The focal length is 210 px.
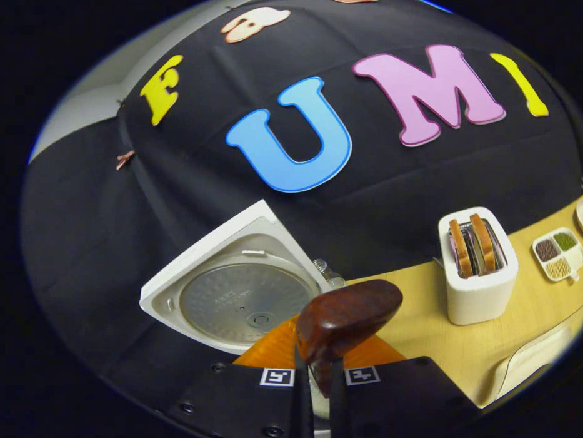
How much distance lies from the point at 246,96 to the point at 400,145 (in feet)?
1.426

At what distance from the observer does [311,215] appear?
559mm

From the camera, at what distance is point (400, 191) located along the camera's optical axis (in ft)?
1.461

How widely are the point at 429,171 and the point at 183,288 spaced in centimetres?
55.1

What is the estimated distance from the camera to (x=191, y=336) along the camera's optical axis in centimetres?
22.3

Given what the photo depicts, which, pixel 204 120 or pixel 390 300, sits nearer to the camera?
pixel 390 300

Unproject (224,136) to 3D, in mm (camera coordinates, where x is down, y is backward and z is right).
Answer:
(-269, -512, -200)

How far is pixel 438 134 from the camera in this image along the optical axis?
0.342 metres

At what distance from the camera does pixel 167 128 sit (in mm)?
504

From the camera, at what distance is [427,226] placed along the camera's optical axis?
457mm

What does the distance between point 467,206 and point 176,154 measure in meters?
0.883

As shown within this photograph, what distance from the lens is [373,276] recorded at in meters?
0.546

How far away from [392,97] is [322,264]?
1.581 ft

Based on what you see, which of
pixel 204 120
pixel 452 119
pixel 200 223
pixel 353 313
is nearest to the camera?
pixel 353 313

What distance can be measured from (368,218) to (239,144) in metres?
0.426

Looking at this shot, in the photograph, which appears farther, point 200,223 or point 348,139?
point 200,223

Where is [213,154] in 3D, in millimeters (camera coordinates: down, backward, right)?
(-216, -543, -238)

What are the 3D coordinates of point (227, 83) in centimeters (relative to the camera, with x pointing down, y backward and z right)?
(-44.1, -43.0, -19.9)

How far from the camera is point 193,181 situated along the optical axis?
0.577m

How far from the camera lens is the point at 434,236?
0.464 meters

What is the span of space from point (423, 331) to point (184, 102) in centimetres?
92.5

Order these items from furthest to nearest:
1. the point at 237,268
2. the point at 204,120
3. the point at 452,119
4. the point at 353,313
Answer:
the point at 204,120, the point at 452,119, the point at 237,268, the point at 353,313

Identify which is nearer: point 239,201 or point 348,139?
point 348,139
